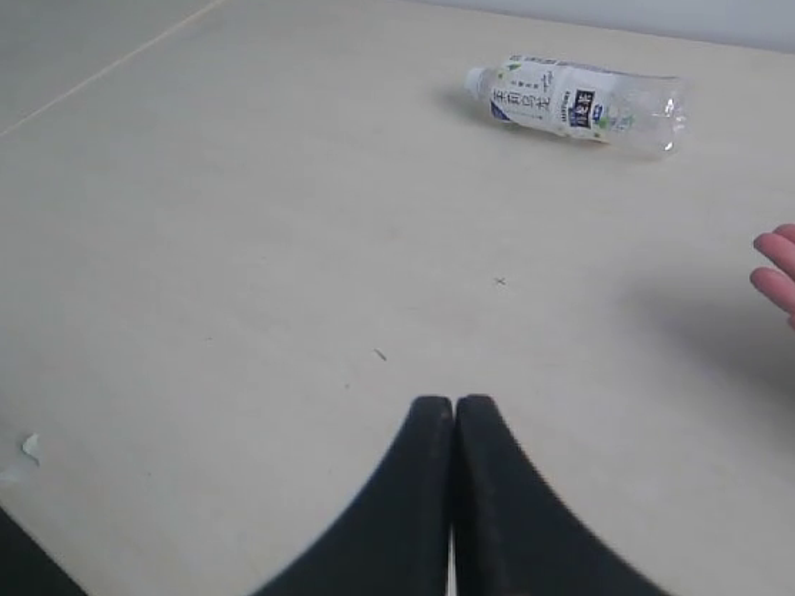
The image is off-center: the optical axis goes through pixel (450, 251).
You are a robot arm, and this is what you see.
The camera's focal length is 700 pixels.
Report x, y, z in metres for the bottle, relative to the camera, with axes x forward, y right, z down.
0.592, 0.094, -0.131
